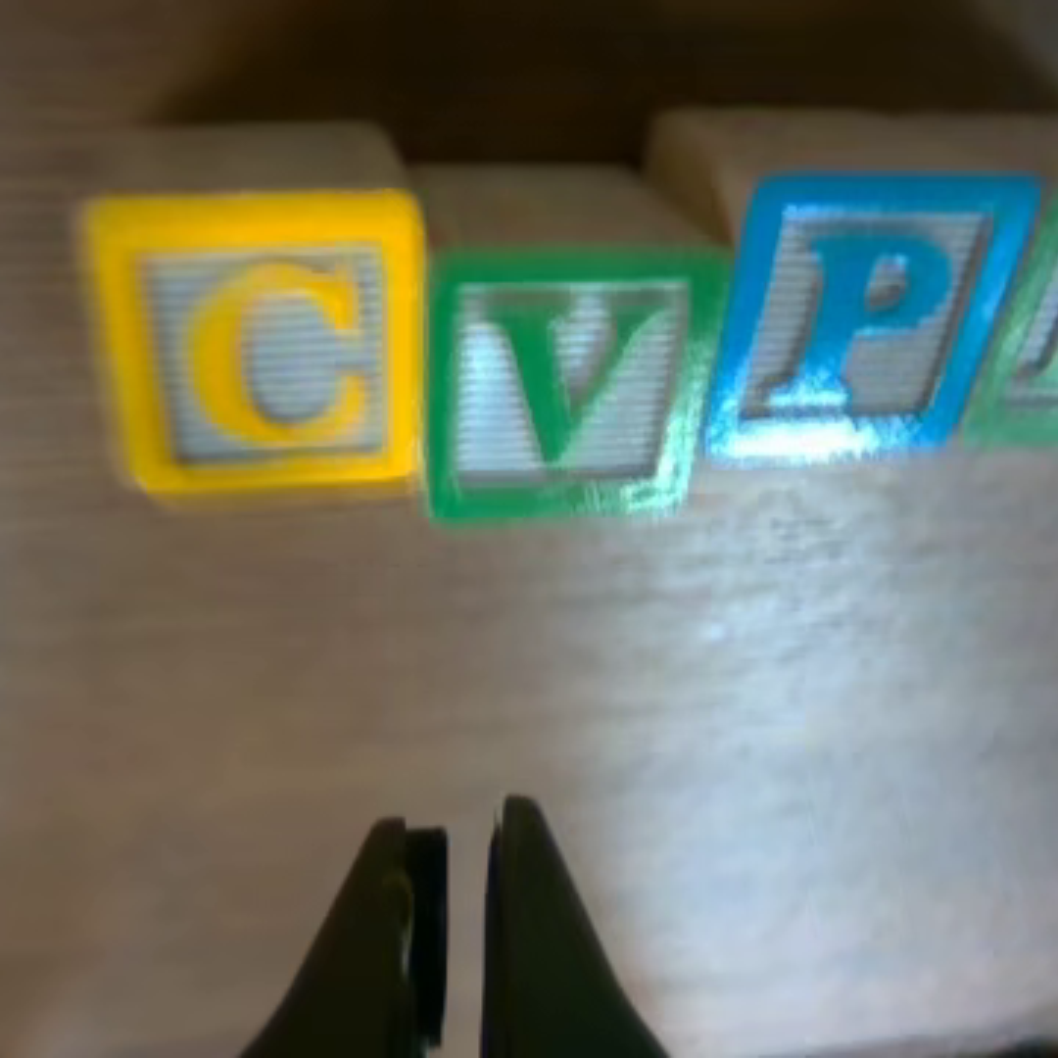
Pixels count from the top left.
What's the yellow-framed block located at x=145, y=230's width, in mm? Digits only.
30
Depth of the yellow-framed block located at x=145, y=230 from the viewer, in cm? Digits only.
8.4
